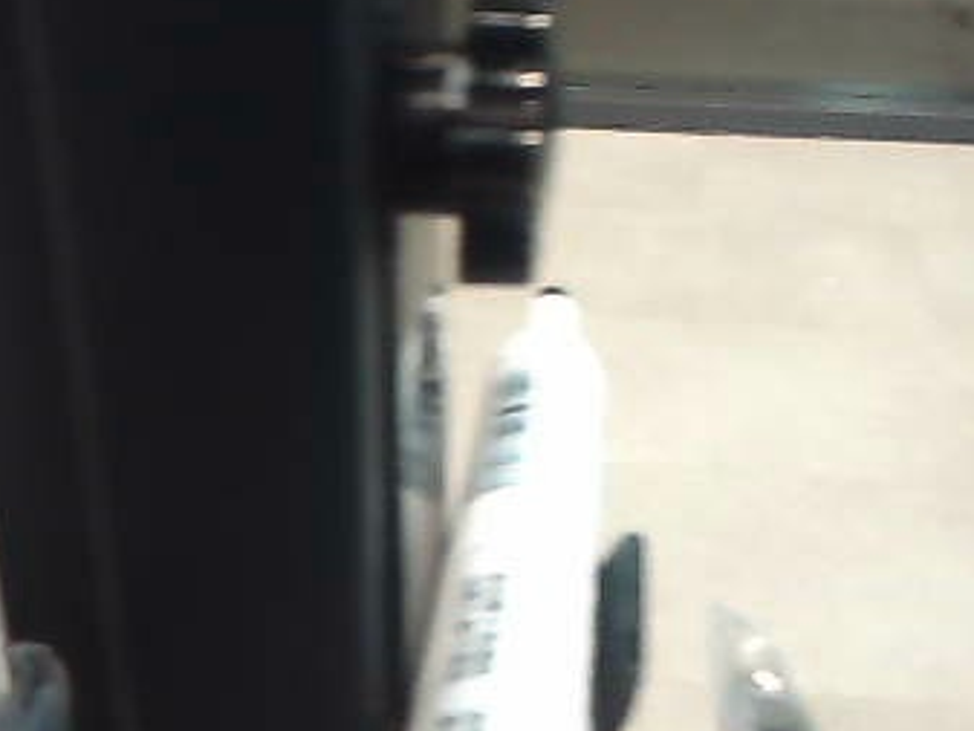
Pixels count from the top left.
To be in line with the pen at pixel (513, 576), the fingertips should slide 0.3 inches to the right.
In this image, the depth of the pen at pixel (513, 576) is roughly 4.5 inches.
